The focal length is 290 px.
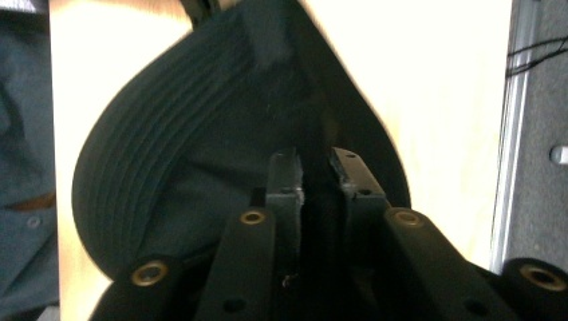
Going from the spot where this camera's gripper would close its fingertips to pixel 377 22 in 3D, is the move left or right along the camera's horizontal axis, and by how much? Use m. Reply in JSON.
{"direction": "right", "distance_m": 0.116}

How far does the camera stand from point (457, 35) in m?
0.404

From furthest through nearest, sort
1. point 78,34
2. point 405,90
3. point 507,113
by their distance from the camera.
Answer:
point 507,113 > point 405,90 > point 78,34

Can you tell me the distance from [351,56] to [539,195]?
4.028ft

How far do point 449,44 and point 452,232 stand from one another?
0.272m

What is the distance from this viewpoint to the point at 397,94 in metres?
0.400

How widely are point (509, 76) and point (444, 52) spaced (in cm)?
93.4

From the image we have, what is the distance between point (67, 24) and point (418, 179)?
0.492 metres

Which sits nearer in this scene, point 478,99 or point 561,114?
point 478,99

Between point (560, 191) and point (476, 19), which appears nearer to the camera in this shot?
point (476, 19)

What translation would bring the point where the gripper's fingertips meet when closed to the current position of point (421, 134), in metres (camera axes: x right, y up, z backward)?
(0.186, 0.043, -0.298)

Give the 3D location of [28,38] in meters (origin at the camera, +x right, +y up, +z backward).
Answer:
(-0.325, 0.156, -0.369)

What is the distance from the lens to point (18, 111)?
354mm

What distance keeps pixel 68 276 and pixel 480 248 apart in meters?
0.580

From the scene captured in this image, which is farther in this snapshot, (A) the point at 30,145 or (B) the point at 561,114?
(B) the point at 561,114

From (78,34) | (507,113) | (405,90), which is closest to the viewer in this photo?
(78,34)

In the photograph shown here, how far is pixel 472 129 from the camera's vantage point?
1.380 ft

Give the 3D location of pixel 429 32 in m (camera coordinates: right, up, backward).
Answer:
(0.201, 0.176, -0.398)

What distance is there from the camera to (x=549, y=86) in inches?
43.60

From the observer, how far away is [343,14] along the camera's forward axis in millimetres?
380

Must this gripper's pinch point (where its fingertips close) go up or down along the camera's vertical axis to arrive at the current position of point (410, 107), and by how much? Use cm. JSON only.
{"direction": "up", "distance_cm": 8.0}

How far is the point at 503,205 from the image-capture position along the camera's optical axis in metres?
1.126

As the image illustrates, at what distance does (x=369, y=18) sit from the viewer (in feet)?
1.263

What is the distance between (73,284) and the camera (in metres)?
0.367

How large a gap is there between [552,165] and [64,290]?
155.4 cm

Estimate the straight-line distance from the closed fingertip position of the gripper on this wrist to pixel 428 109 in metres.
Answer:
0.363

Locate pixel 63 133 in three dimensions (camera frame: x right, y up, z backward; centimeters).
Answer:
(-26.5, 3.3, -34.9)
